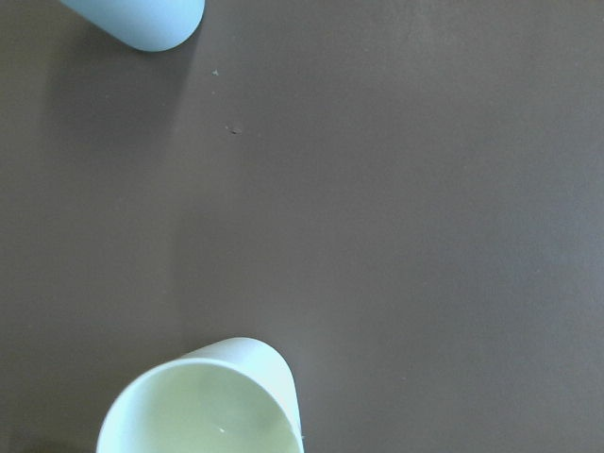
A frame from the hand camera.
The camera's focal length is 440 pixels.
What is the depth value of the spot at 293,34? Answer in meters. The z-distance from the camera to the spot at 293,34 is 0.244 meters.
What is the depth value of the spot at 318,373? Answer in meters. The z-distance from the camera to the spot at 318,373 is 0.237 meters.
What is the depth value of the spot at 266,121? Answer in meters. The z-distance from the camera to the spot at 266,121 is 0.243 meters.
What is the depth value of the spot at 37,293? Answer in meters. The z-distance from the camera to the spot at 37,293 is 0.247 meters.
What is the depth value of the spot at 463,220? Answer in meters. The z-distance from the camera to the spot at 463,220 is 0.235 meters.
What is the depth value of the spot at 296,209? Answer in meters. The z-distance from the camera to the spot at 296,209 is 0.241 meters.
